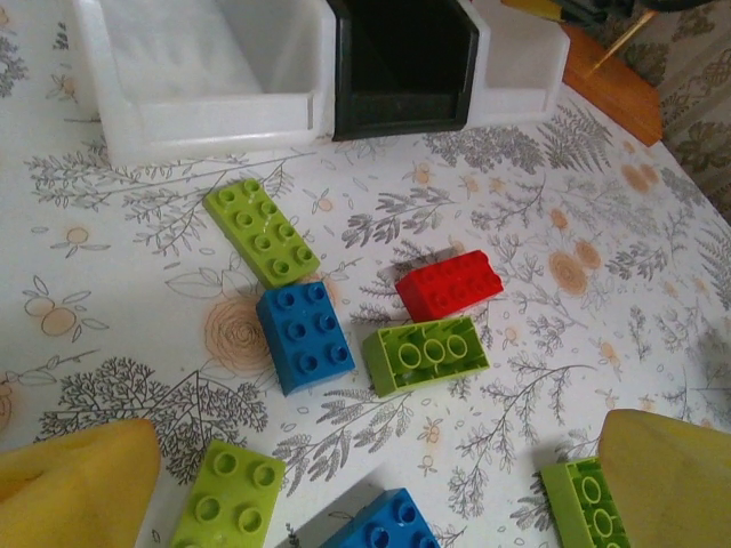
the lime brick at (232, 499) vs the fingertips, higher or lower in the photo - lower
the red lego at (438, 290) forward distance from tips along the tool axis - 6.4 inches
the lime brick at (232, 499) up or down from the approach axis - down
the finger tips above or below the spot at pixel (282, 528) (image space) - above
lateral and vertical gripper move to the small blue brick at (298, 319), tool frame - left: 1.4 inches, then down: 1.6 inches
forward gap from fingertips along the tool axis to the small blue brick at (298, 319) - 4.4 inches
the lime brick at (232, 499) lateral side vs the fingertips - left
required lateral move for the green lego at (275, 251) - left
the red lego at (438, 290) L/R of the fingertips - right
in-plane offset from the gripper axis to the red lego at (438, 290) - right: 1.5 inches, then down: 2.0 inches
